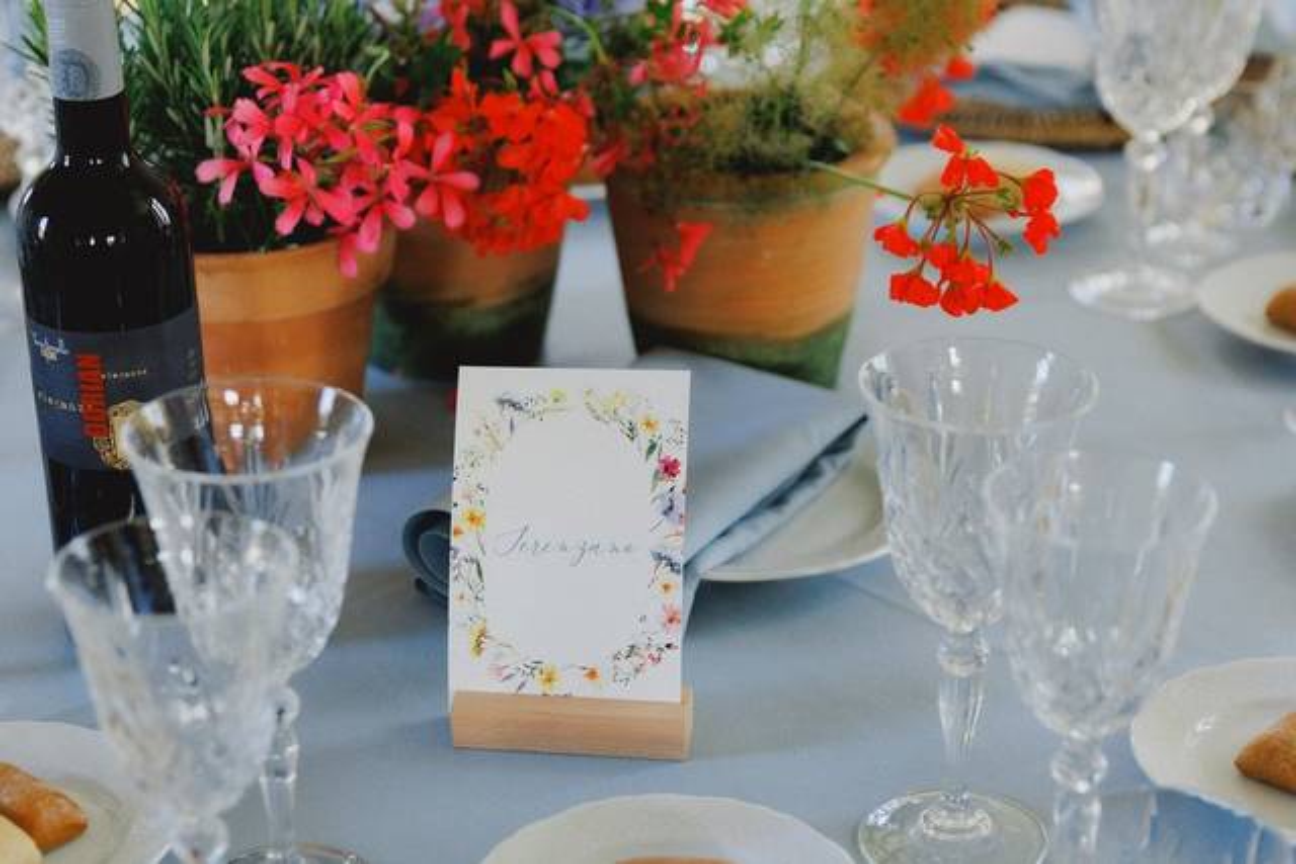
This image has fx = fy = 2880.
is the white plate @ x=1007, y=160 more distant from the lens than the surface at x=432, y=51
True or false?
true
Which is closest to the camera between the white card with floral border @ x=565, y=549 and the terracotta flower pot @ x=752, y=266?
white card with floral border
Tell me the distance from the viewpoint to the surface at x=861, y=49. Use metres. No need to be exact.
1.5
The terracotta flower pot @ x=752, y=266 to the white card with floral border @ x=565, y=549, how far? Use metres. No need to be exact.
0.3
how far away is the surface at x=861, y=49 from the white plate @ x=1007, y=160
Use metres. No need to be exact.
0.4
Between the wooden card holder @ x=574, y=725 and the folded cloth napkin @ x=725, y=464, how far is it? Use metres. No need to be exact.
0.2
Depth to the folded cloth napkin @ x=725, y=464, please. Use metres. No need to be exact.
1.4
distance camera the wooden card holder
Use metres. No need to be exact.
1.3
